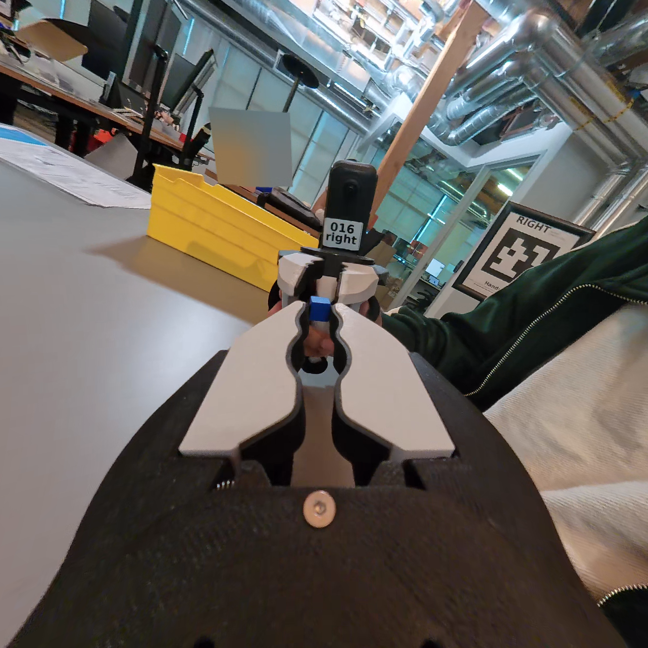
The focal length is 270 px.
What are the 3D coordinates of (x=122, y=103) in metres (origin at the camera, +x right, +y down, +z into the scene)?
(-2.083, -2.275, 2.804)

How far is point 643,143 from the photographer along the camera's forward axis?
2.066 metres

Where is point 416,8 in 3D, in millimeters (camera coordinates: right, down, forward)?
(1023, -3488, 3003)

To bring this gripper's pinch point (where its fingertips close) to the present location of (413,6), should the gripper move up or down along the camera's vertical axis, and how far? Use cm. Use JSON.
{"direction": "up", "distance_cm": 348.6}

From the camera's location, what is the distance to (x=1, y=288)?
201 mm

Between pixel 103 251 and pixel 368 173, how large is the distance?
1.014 feet

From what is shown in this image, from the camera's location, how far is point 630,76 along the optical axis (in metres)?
2.196

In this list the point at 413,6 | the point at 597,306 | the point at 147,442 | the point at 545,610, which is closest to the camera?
the point at 545,610

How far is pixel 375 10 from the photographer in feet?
11.768

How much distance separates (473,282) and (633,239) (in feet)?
2.227

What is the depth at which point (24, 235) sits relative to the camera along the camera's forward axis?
0.269 metres

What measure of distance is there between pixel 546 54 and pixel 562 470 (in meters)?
2.832

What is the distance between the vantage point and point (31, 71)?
1759 millimetres

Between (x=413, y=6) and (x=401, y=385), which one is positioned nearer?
(x=401, y=385)

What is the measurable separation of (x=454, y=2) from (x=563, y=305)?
3371 millimetres

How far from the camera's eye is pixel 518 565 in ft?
0.142

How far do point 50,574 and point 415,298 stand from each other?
502.1 centimetres

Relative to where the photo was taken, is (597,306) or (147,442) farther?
(597,306)

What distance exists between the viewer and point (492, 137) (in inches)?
139.87

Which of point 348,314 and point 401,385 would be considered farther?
point 348,314

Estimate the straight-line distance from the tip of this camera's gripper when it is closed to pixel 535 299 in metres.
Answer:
0.321

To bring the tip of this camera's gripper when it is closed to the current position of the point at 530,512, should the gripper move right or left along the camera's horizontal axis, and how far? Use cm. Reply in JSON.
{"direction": "right", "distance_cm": 4.2}

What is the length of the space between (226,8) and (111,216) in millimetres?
7003

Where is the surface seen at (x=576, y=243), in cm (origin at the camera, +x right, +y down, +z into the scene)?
(74.0, -23.4, 79.5)

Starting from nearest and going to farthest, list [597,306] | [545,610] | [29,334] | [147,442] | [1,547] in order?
[545,610], [147,442], [1,547], [29,334], [597,306]

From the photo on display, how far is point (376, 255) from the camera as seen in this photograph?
448.8cm

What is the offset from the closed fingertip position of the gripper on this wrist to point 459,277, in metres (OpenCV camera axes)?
(0.471, -0.152, 0.798)
